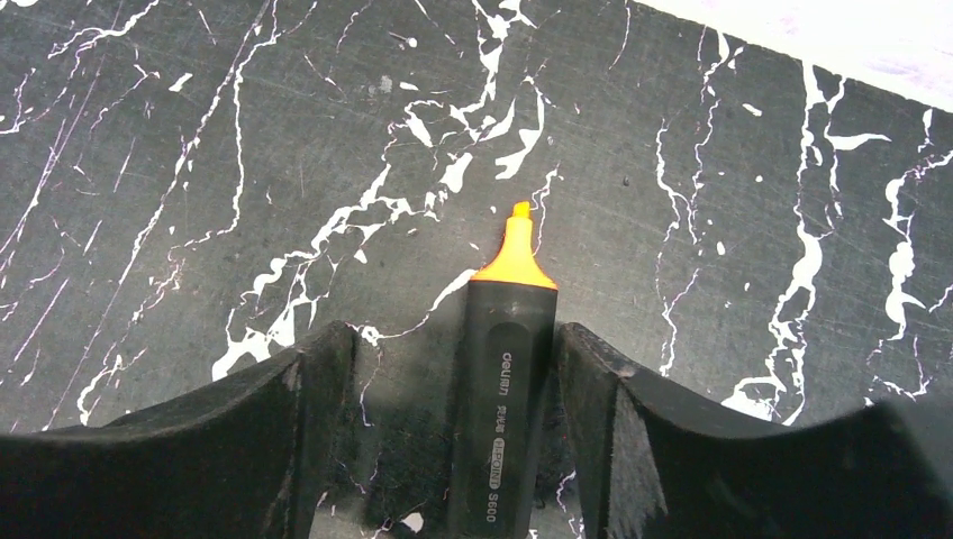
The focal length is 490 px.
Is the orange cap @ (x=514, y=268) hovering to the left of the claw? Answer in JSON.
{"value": false}

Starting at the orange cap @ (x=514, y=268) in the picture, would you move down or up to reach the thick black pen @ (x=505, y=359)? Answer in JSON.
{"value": "down"}

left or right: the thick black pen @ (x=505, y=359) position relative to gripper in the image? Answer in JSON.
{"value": "right"}

